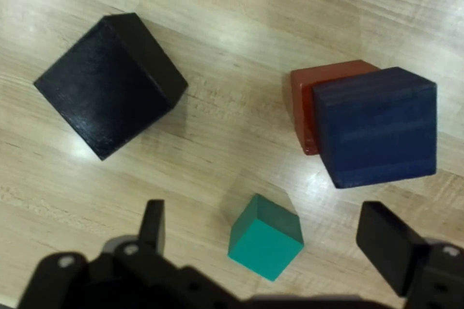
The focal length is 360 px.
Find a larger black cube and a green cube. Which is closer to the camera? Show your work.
Larger black cube: pixel (105, 91), depth ≈ 21.9 cm
Green cube: pixel (265, 249), depth ≈ 28.0 cm
Comparison: 21.9 < 28.0
Answer: larger black cube
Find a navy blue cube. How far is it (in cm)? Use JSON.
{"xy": [378, 128], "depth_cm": 18.0}
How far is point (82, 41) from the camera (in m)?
0.21
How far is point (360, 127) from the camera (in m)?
0.18
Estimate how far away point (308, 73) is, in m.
0.24
